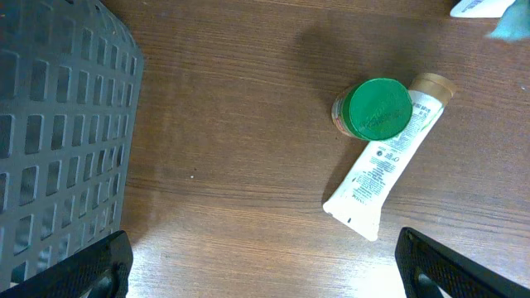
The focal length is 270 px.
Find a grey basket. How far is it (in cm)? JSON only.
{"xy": [72, 60], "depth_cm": 20.9}
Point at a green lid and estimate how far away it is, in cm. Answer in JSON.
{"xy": [378, 103], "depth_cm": 27.6}
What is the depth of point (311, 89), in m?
0.358
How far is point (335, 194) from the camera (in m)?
0.360
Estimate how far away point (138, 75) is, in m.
0.349
